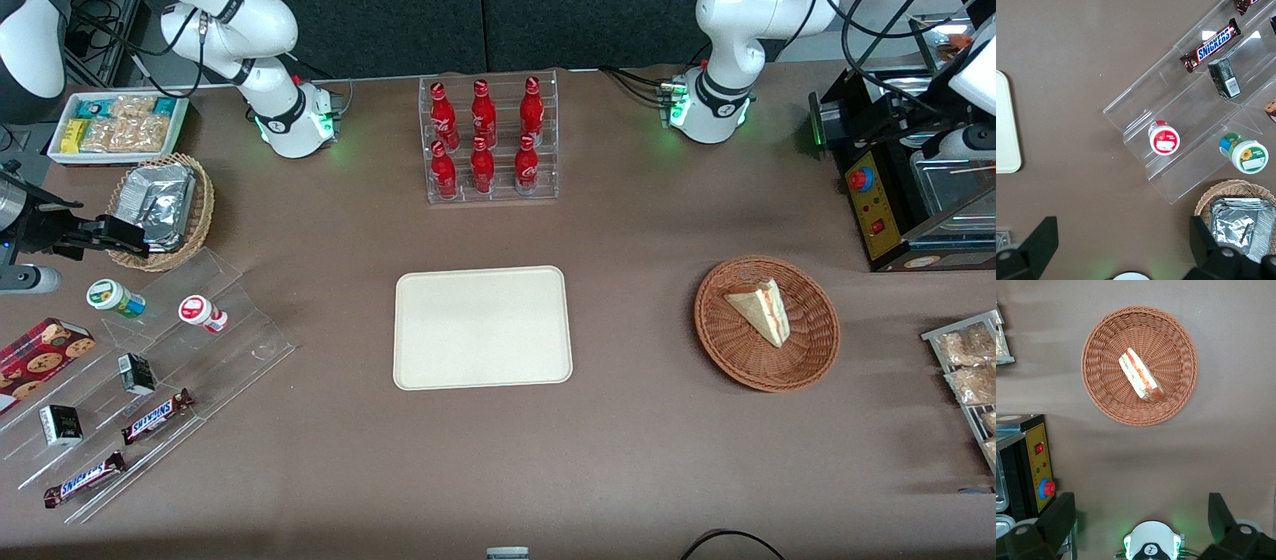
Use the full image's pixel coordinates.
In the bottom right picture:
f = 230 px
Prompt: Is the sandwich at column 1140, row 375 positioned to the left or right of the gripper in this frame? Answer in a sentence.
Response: To grasp the sandwich at column 1140, row 375, the jaws have to slide left.

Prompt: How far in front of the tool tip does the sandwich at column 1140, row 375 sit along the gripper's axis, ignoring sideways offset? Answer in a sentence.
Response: The sandwich at column 1140, row 375 lies ahead of the gripper tips, along the gripper axis, by 15.3 in.

